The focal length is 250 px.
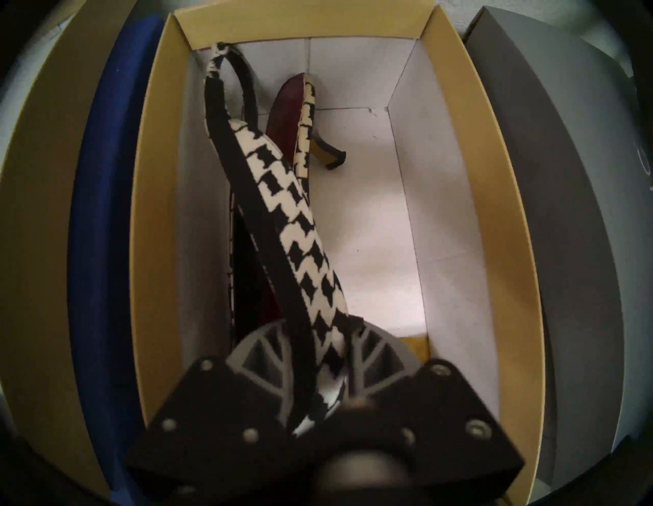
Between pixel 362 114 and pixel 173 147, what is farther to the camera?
pixel 362 114

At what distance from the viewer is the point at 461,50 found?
0.096m

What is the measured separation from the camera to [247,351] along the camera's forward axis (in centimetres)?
8.3

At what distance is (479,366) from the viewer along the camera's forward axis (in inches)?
4.52

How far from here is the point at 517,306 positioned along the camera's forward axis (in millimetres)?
89

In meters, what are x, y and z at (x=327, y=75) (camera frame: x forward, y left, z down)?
(0.160, -0.002, -0.121)

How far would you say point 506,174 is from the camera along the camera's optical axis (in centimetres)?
8.8

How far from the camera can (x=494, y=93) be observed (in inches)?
4.06

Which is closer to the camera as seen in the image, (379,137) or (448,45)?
(448,45)

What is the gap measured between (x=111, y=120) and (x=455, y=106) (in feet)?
0.516

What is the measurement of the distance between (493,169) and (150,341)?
150 millimetres

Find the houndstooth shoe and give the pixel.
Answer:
(300,225)

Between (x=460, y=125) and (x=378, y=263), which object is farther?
(x=378, y=263)

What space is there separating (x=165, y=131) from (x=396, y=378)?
134 mm

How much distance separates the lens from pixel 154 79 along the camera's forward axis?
0.300ft

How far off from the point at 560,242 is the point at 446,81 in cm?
9.3

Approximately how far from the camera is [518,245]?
87mm

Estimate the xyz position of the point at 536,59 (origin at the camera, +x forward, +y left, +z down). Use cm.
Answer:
(7.7, -8.9, -8.1)
